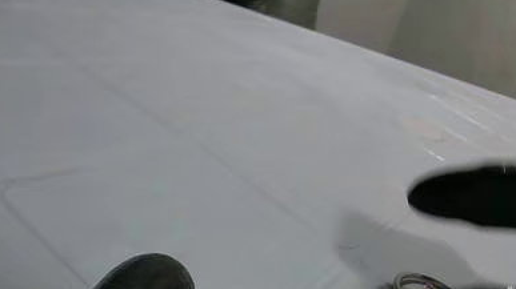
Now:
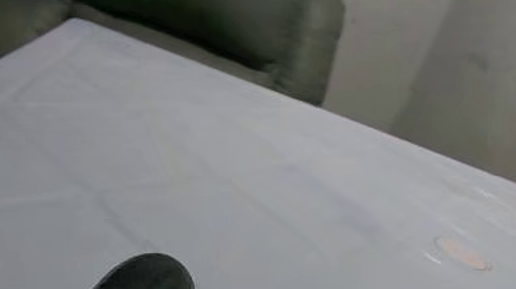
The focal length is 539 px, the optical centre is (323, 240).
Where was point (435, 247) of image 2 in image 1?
[395, 124]
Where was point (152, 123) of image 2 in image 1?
[131, 25]
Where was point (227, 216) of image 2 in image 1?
[196, 87]
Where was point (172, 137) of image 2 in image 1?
[149, 36]
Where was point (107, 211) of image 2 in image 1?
[88, 75]
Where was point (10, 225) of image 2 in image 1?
[5, 76]
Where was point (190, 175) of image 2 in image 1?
[164, 60]
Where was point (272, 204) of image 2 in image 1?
[240, 84]
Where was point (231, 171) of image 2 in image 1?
[203, 61]
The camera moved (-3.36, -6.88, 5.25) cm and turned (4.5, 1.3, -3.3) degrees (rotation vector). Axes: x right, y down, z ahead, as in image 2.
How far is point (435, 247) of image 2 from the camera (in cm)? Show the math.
Same point in image 1: (395, 124)
Lens distortion: small
With the camera's turn undone = (395, 124) rotated by (-4.5, -1.3, 3.3) degrees = (387, 172)
Shift in y = 172 - 247 = -75 px
Pixels from centre = 172 - 240 = -68 px
Depth = (focal length * move down - pixels from centre * move ahead) / shift = (539 * (-6.88) - (-68) * 5.25) / (-75) = (-3708.32 - (-357)) / (-75) = -3351.32 / (-75) = 44.7 cm
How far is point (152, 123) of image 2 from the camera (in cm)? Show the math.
Same point in image 1: (131, 25)
Lens distortion: small
With the camera's turn undone = (131, 25) rotated by (-4.5, -1.3, 3.3) degrees = (134, 60)
Shift in y = 60 - 123 = -63 px
Pixels from centre = 60 - 240 = -180 px
Depth = (focal length * move down - pixels from centre * move ahead) / shift = (539 * (-6.88) - (-180) * 5.25) / (-63) = (-3708.32 - (-945)) / (-63) = -2763.32 / (-63) = 43.9 cm
